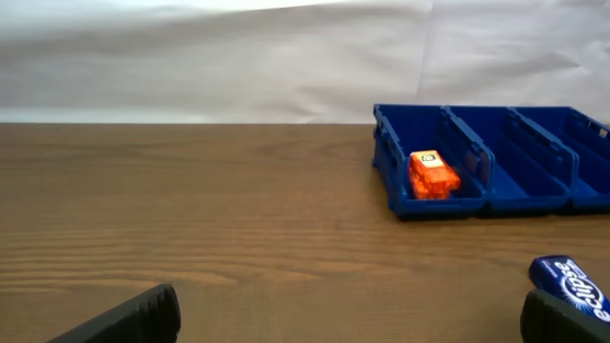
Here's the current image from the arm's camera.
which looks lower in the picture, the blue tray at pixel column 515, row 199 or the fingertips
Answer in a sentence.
In the picture, the fingertips appear lower than the blue tray at pixel column 515, row 199.
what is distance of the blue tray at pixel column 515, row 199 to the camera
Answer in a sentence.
The distance from the camera to the blue tray at pixel column 515, row 199 is 15.1 in.
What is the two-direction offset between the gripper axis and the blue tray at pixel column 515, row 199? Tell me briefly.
You'd move 6.7 in right and 4.6 in down.
